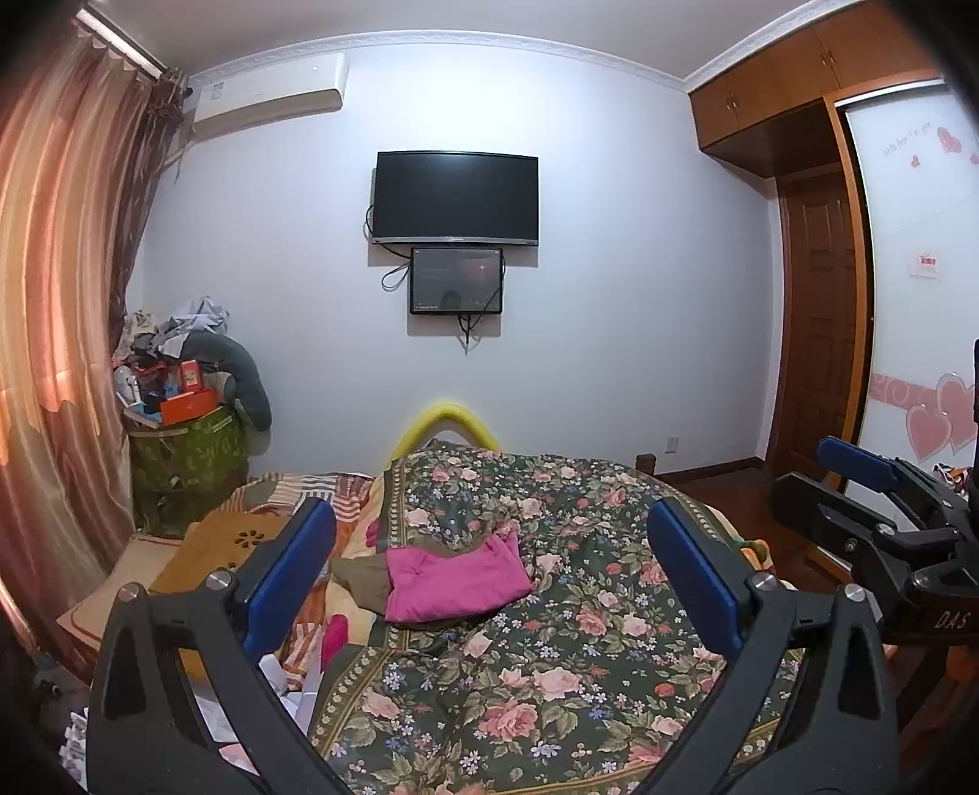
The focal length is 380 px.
**how wide would u say the smaller screen is
Measure in centimetres. Digits only.**
39.4

**How far away does the olive garment sit from the point where this was shot in centimetres? Digits only.**
58.3

